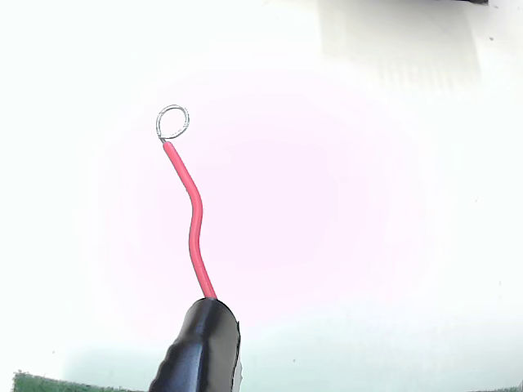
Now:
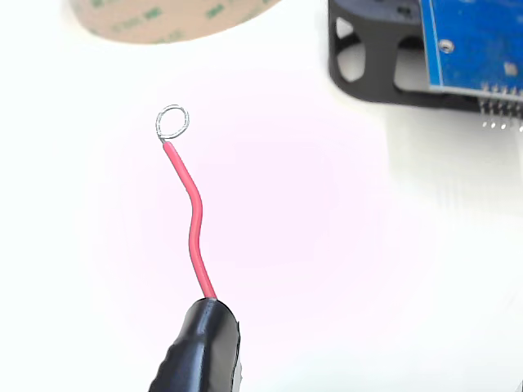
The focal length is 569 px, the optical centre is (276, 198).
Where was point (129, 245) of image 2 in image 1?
[41, 160]
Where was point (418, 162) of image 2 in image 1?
[357, 48]
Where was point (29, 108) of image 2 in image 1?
out of view
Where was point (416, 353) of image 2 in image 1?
[367, 259]
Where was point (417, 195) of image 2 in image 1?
[357, 82]
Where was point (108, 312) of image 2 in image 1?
[19, 235]
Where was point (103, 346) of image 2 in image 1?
[15, 274]
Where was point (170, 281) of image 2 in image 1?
[83, 194]
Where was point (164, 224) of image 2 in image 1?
[77, 134]
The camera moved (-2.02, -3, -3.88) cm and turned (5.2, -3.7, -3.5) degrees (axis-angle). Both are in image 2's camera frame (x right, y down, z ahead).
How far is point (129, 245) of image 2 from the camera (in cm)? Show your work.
Match in image 1: (41, 160)
Lens distortion: too large to triangulate
Estimated depth ~ 32.8 cm
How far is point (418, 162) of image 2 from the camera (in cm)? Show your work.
Match in image 1: (357, 48)
Lens distortion: too large to triangulate
Estimated depth ~ 34.1 cm
